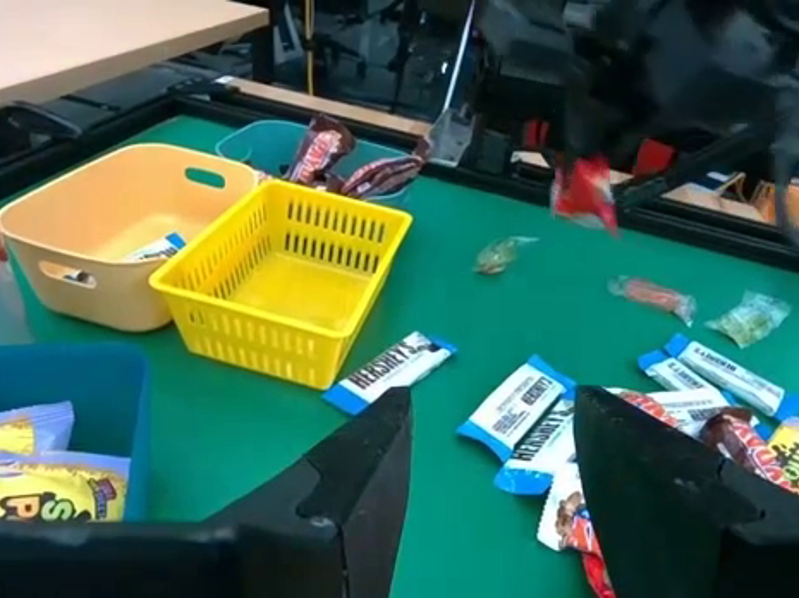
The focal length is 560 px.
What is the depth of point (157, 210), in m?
0.433
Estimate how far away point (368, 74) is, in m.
3.174
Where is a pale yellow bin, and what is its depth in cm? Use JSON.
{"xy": [133, 198], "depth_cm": 41.6}
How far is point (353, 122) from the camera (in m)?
0.669
